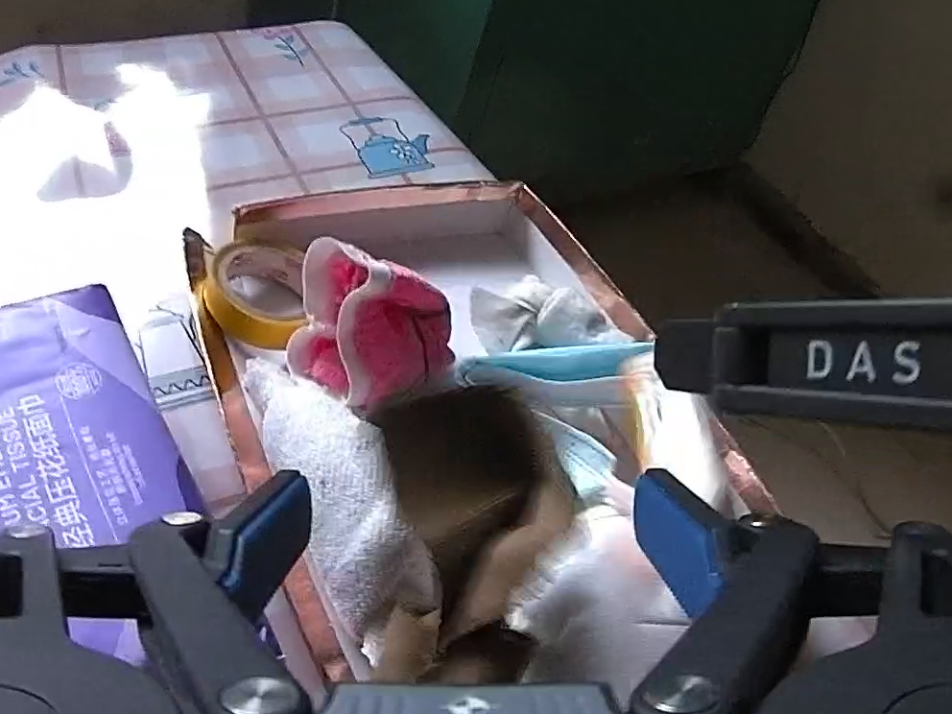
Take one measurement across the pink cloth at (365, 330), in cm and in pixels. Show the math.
Real size ≈ 6.8 cm
Edges: (305, 307), (451, 365)
Apparent size = √((451 - 305)² + (365 - 307)²) = 157 px
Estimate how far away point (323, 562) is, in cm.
22.3
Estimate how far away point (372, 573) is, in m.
0.213
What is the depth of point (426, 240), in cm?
38.8
